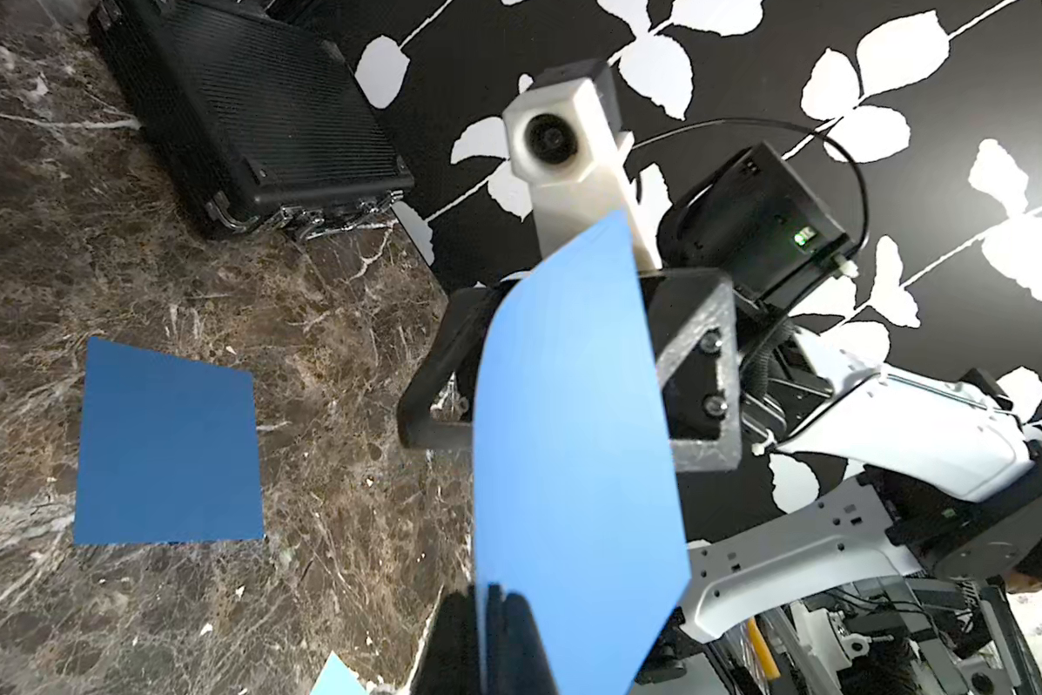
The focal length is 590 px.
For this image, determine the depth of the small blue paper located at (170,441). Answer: 37.8 cm.
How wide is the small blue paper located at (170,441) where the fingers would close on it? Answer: 11.1 cm.
